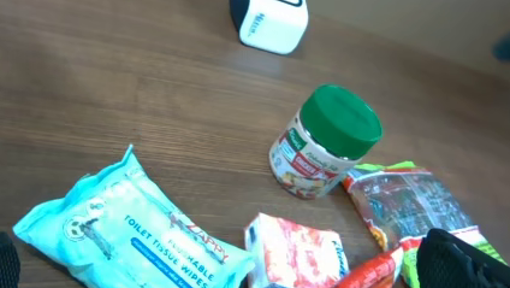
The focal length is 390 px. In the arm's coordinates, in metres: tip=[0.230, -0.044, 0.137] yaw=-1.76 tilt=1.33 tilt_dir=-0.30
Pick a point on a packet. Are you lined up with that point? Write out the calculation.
Packet: at (164, 271)
Where the gripper would land, going straight down: below the picture
Gap right in the picture ≈ 0.021 m
Gap up in the picture ≈ 0.057 m
Picture right, in the arm's axes = (cos(yaw), sin(yaw)) = (cos(-1.76), sin(-1.76)) = (-0.188, -0.982)
Picture up, in the arm's axes = (-sin(yaw), cos(yaw)) = (0.982, -0.188)
Move = gap right · picture right + gap up · picture up = 0.021 · (-0.188, -0.982) + 0.057 · (0.982, -0.188) = (0.052, -0.031) m
New position = tip + move = (0.230, -0.044) + (0.052, -0.031) = (0.282, -0.075) m
Distance to move = √(0.052² + (-0.031)²) = 0.061 m
Lined up (within 0.02 m)? 0.061 ≥ 0.02, so no
